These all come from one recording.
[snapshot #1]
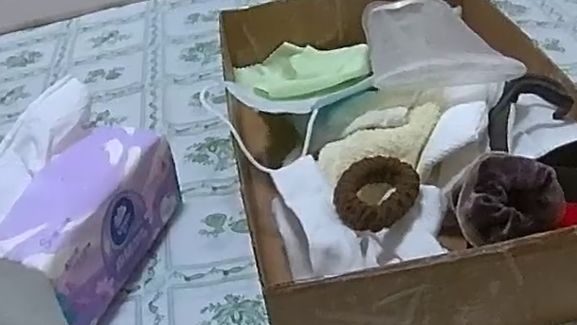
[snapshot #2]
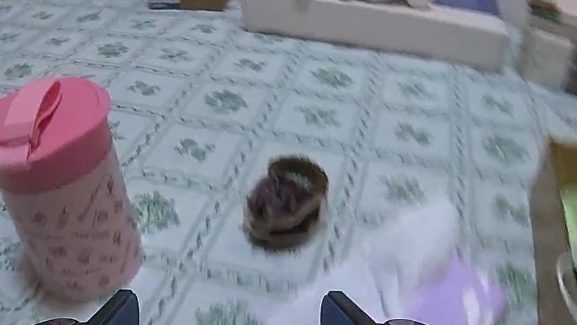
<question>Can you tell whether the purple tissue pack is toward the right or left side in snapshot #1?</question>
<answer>Left.</answer>
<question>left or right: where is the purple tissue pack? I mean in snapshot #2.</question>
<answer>Right.</answer>
